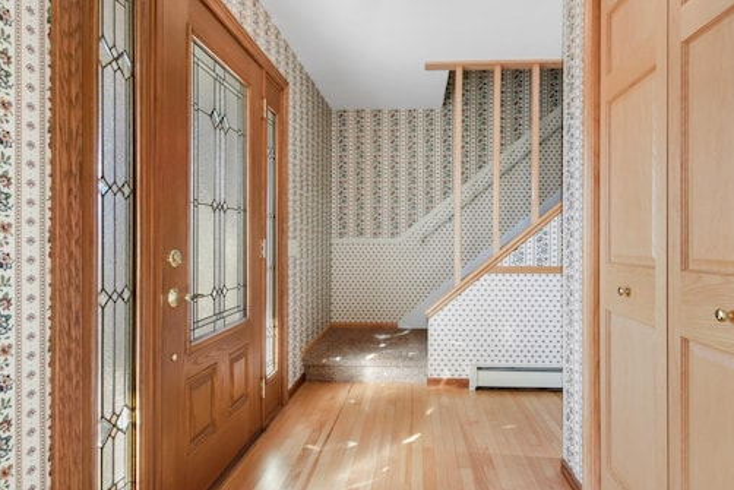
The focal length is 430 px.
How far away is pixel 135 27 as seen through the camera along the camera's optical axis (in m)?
1.58

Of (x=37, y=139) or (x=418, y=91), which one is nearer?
(x=37, y=139)

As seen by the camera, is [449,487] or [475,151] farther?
[475,151]

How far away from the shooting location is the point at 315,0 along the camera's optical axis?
103 inches

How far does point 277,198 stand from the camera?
10.2 feet

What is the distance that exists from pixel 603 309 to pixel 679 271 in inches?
22.4

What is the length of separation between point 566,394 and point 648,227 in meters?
1.09

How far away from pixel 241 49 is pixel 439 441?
251 centimetres

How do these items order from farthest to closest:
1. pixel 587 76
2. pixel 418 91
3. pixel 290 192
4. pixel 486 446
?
pixel 418 91, pixel 290 192, pixel 486 446, pixel 587 76

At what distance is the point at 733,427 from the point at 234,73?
8.22 feet

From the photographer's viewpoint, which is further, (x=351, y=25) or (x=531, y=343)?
(x=531, y=343)

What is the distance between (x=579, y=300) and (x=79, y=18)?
211cm

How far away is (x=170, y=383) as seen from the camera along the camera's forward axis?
69.4 inches

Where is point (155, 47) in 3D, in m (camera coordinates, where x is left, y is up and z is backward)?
(0.78, 0.73, -1.66)

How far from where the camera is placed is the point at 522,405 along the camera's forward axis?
10.1ft

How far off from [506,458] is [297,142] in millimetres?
2715

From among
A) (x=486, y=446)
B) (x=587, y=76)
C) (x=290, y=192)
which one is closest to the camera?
(x=587, y=76)

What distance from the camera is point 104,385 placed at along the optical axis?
56.5 inches

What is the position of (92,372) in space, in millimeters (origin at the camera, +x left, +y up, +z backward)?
(815, -380, -1354)

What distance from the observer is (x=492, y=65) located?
352cm

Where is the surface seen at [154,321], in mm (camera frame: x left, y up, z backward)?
(776, -279, -1646)

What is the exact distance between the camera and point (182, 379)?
1846 millimetres

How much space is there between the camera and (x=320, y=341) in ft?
14.2
